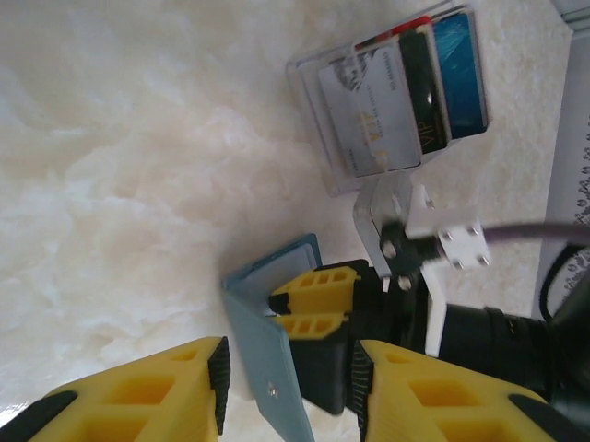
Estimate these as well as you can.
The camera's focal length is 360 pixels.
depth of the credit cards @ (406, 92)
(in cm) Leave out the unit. 24.9
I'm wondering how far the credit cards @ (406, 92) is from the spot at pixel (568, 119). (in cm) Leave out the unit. 61.3
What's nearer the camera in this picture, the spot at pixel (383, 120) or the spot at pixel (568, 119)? spot at pixel (383, 120)
